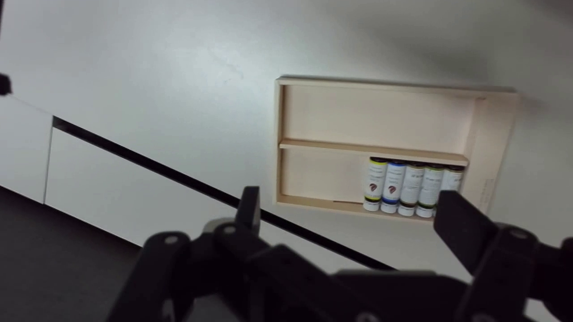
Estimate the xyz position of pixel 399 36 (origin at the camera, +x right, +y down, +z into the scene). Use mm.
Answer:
(134, -153, 396)

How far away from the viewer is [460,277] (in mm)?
508

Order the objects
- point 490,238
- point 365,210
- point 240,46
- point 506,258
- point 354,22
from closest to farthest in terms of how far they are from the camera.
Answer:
point 506,258, point 490,238, point 354,22, point 240,46, point 365,210

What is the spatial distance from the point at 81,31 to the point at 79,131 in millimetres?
152

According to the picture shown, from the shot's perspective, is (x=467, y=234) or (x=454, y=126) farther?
(x=454, y=126)

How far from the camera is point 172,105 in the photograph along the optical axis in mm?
473

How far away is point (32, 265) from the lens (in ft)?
1.74

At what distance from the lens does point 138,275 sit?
0.09m

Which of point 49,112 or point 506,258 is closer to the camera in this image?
point 506,258

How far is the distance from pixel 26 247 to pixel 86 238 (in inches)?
3.42

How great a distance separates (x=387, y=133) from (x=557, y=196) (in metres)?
0.24

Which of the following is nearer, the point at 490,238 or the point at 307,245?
the point at 490,238

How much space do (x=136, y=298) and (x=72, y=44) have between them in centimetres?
50.4

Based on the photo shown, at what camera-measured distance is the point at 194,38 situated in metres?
0.43

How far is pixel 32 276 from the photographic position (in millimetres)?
519

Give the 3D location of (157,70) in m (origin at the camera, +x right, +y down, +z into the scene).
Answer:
(-0.182, -0.128, 0.457)

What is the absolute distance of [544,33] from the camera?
1.225ft

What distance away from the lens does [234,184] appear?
0.51 metres

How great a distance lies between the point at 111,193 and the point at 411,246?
48.9 cm

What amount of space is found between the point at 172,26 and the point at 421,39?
31.6cm

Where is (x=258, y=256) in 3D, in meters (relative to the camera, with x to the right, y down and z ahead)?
(-0.009, 0.027, 0.094)

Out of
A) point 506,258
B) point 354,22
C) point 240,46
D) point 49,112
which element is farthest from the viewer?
point 49,112

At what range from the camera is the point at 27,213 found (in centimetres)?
57.7
